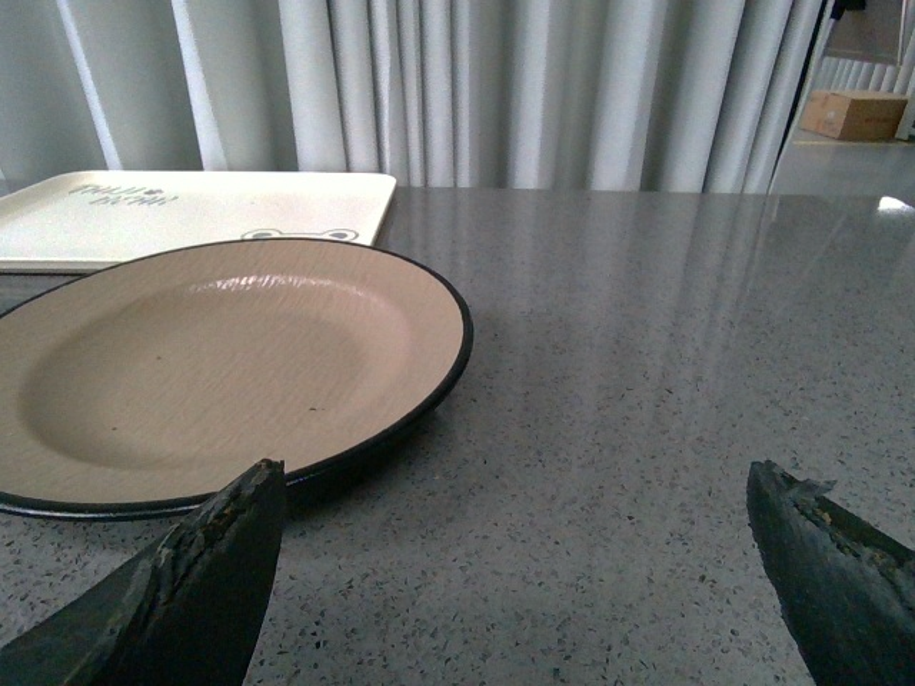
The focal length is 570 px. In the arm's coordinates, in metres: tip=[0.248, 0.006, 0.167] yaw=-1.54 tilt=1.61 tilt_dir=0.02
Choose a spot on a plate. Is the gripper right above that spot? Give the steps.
Plate: pixel (169, 370)
Going straight down, the gripper lands: below the picture
Error right in the picture ≈ -0.157 m
Error up in the picture ≈ 0.172 m
Picture right, in the arm's axes = (cos(yaw), sin(yaw)) = (cos(-1.54), sin(-1.54)) = (0.031, -1.000)
Picture up, in the arm's axes = (-sin(yaw), cos(yaw)) = (1.000, 0.031)
Move = error right * picture right + error up * picture up = -0.157 * (0.031, -1.000) + 0.172 * (1.000, 0.031) = (0.167, 0.162) m
Goal = tip + move = (0.248, 0.006) + (0.167, 0.162) = (0.415, 0.168) m
Distance to move = sqrt(0.167^2 + 0.162^2) = 0.233 m
Lined up (within 0.02 m)? 0.233 >= 0.02, so no
